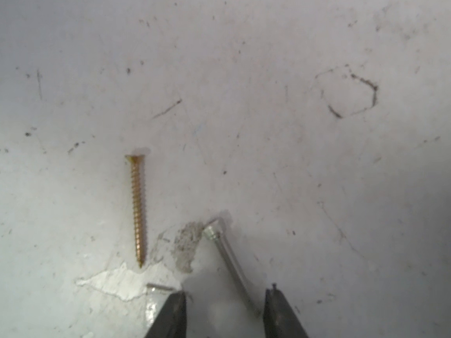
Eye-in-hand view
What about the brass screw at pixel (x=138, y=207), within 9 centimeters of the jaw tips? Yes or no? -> yes
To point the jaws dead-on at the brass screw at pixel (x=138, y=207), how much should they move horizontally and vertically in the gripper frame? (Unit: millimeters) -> left: 31; up: 25
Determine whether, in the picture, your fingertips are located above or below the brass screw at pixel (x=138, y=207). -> below
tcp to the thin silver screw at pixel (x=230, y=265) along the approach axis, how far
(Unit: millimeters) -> 10
